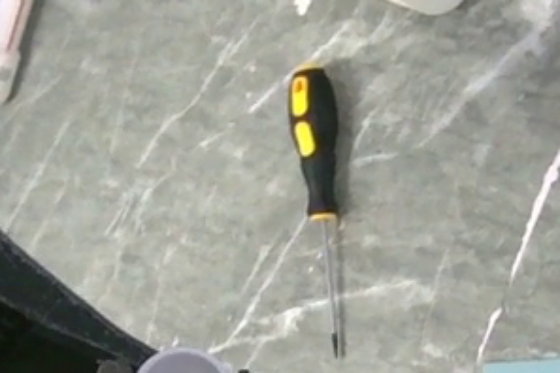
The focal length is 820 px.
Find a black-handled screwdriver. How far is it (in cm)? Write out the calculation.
Pixel: (312, 102)
Endpoints: (307, 66), (343, 351)
Apparent span = √((343 − 307)² + (351 − 66)²) = 287 px
Actual span ≈ 15.5 cm
Depth = focal length × actual span ÷ apparent span = 820 × 15.5 ÷ 287 = 44.3 cm
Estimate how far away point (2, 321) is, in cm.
15.8
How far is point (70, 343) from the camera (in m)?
0.159
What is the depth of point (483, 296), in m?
0.394
